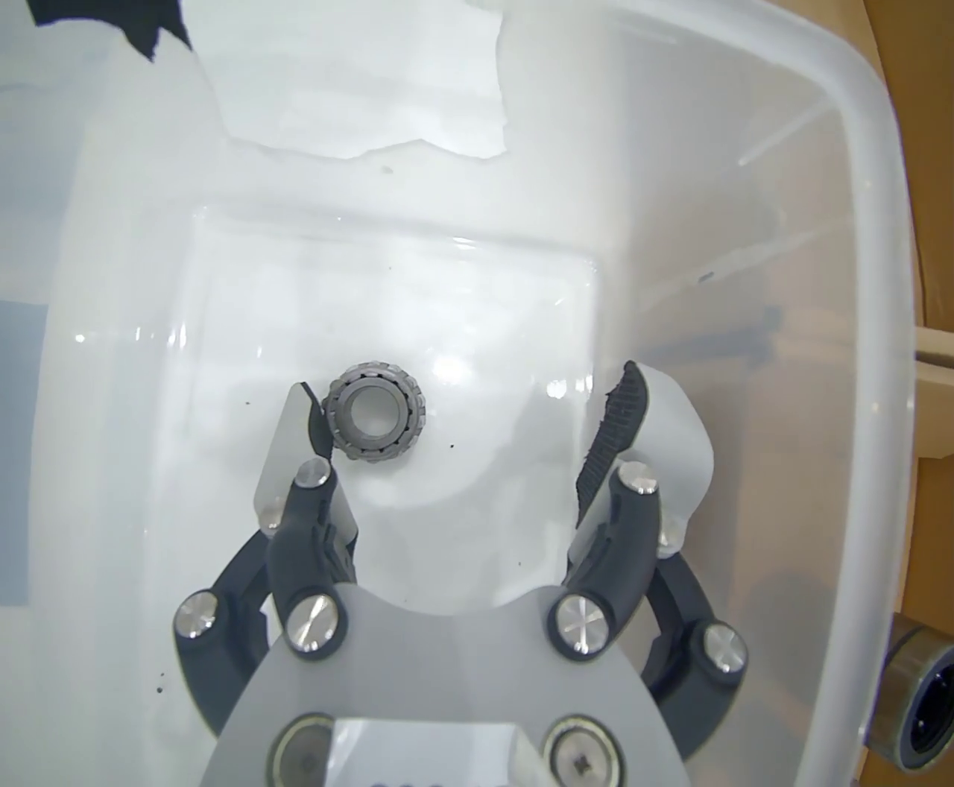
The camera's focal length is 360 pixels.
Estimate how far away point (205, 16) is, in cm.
13.7
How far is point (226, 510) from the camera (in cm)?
13.1
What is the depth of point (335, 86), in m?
0.14
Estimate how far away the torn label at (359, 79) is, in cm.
15.1
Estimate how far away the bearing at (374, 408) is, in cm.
13.1
